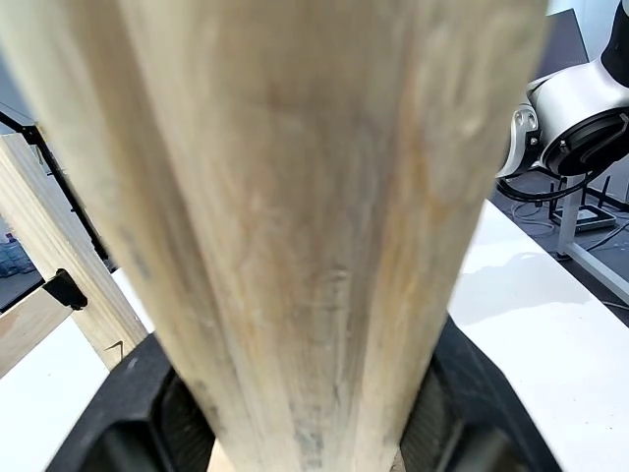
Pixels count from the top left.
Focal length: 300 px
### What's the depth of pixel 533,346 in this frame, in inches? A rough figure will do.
Estimated at 9 in.

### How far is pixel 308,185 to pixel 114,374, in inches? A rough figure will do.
Around 2 in.

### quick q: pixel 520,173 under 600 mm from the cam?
yes

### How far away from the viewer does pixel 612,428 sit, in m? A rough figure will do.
Close to 0.18 m.

